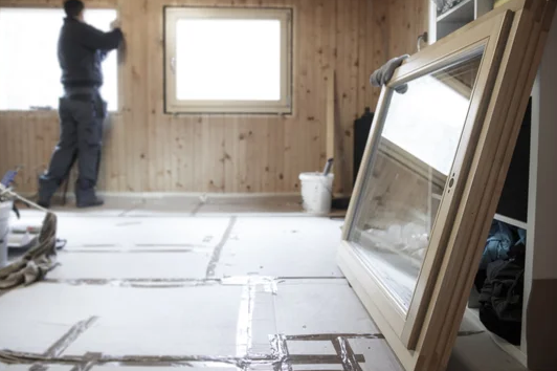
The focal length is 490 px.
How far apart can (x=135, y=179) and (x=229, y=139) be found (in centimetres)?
104

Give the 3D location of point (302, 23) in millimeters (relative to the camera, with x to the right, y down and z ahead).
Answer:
(237, -1624, 4877)

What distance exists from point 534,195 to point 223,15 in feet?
13.4

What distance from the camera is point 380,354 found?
1503 mm

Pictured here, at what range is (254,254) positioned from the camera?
2.79 meters

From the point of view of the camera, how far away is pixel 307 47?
490 cm

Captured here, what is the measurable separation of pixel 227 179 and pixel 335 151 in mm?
1149

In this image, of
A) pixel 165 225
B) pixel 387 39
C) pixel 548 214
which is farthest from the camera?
pixel 387 39

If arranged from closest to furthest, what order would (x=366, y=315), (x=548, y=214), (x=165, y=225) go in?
1. (x=548, y=214)
2. (x=366, y=315)
3. (x=165, y=225)

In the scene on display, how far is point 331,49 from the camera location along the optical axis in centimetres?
492

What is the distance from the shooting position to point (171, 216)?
13.4 feet

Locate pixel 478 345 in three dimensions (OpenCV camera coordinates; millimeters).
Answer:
(641, 511, 1553)

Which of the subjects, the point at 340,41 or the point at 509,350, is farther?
the point at 340,41

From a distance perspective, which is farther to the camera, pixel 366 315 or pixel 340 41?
pixel 340 41

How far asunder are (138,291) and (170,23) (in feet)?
11.3

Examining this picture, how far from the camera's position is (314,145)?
5.01m

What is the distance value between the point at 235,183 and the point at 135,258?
2.39 meters

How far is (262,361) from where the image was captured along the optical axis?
57.6 inches

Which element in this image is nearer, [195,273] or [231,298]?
[231,298]

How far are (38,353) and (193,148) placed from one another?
3595 mm

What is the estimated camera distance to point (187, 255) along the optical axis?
2772 mm

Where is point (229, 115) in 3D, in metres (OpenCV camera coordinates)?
(-0.49, -0.70, 4.95)

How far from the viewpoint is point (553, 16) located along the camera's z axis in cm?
124
